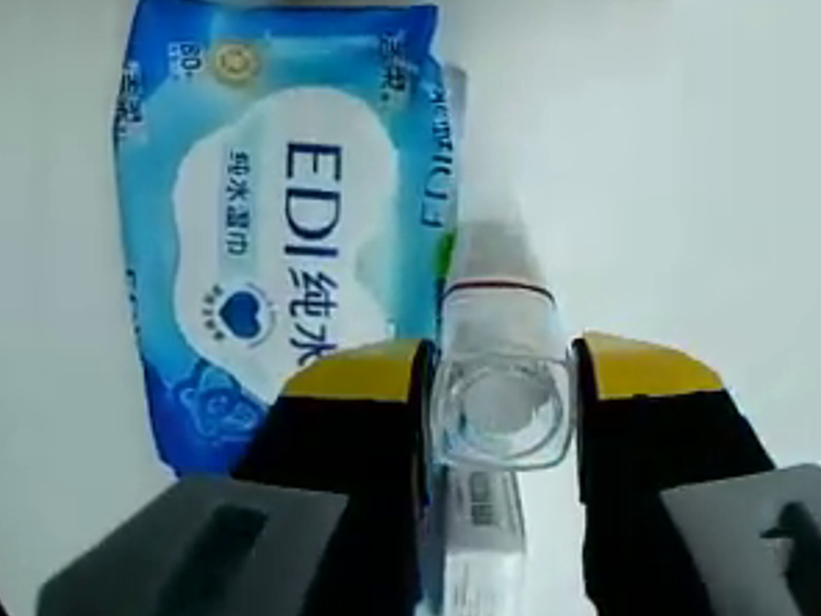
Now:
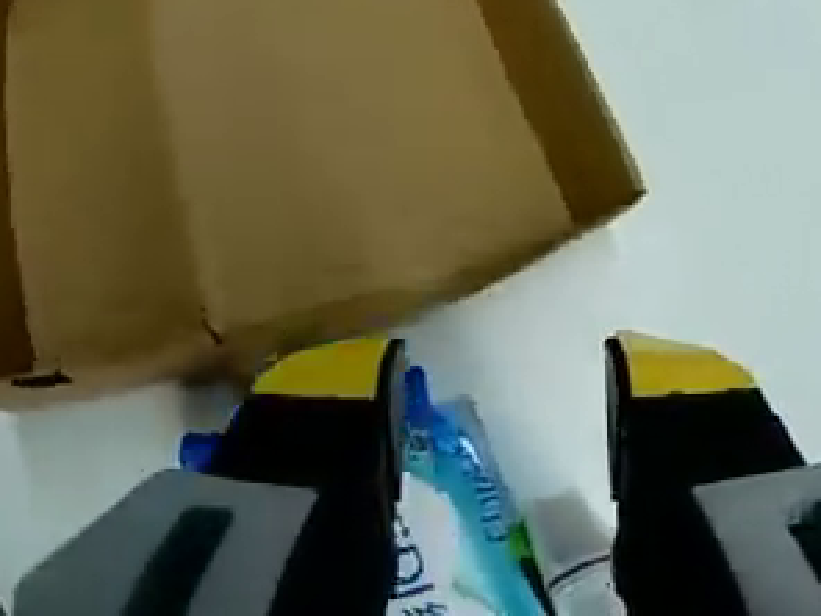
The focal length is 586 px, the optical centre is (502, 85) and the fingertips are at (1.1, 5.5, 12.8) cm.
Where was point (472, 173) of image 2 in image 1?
out of view
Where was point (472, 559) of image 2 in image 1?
[392, 236]
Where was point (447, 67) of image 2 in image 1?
out of view
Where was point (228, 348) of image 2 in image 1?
out of view
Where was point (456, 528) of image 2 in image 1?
[391, 195]
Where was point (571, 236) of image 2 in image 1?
out of view
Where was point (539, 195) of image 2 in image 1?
out of view
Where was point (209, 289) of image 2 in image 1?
out of view
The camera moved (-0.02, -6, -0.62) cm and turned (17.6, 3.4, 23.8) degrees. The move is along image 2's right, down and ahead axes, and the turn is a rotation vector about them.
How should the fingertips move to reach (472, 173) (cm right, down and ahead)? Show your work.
In image 1: out of view, so can't triangulate
Depth by eye ≈ 22.8 cm
Right of the camera = (x - centre x) × depth / focal length = (472 - 502) × 22.8 / 586 = -1.2 cm
Down from the camera = (y - centre y) × depth / focal length = (173 - 85) × 22.8 / 586 = 3.4 cm
Offset = (right, down, depth) - fingertips = (-1.2, 3.4, 22.8) - (1.1, 5.5, 12.8) = (-2.3, -2.1, 10.0) cm
Would the fingertips close on that exact spot? no
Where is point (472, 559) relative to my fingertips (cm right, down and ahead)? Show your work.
In image 1: (392, 236)
Lens distortion: too large to triangulate
Depth by eye ≈ 16.0 cm
Right of the camera ≈ -1.1 cm
Down from the camera ≈ 17.2 cm
Offset = (right, down, depth) - fingertips = (-1.1, 17.2, 16.0) - (1.1, 5.5, 12.8) = (-2.2, 11.7, 3.2) cm
Would the fingertips close on that exact spot? no
